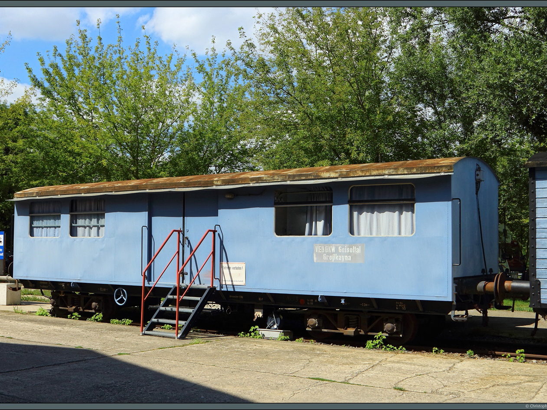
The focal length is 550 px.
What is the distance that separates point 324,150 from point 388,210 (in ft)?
31.3

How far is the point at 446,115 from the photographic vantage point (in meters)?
18.3

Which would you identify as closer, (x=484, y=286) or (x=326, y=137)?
(x=484, y=286)

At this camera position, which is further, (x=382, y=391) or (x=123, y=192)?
(x=123, y=192)

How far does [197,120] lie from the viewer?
74.1ft

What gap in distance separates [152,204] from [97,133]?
1005 cm

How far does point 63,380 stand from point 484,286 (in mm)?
6647

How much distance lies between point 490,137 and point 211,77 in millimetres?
13128

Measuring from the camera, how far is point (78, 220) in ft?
43.1

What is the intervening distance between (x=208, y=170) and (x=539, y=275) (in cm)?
1628

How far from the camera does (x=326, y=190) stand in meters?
10.2

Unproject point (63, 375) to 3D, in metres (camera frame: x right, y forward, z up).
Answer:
(-2.77, 7.21, -2.25)

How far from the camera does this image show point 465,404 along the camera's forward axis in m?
5.99

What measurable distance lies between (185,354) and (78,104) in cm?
1593

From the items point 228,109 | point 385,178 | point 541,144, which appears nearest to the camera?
point 385,178

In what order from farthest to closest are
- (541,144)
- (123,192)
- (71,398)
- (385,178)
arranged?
(541,144)
(123,192)
(385,178)
(71,398)

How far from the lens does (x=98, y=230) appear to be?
12862 millimetres

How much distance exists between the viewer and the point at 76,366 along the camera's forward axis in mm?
7779

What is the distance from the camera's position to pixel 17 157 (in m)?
25.0

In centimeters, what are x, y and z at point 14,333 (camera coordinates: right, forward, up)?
(-500, 1058, -249)

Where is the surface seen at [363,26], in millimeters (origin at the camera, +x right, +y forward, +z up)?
(3172, 19664, 6326)

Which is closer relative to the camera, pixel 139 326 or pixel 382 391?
pixel 382 391

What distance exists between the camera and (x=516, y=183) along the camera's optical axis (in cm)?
1754
